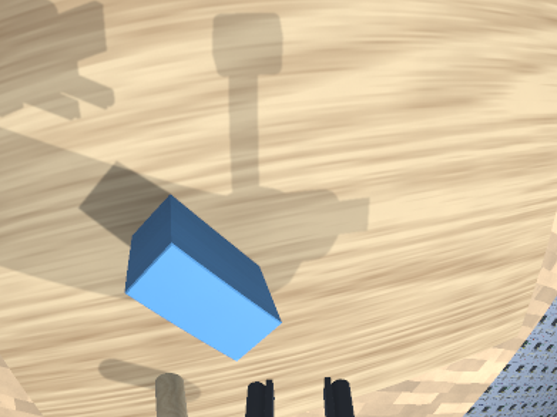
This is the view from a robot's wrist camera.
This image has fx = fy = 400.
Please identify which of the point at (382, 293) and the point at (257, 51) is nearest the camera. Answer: point at (257, 51)
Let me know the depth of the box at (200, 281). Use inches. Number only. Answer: 8
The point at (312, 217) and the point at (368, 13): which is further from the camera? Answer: point at (312, 217)
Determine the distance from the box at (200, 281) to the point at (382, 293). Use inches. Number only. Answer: 7
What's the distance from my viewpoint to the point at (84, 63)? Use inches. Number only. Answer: 8
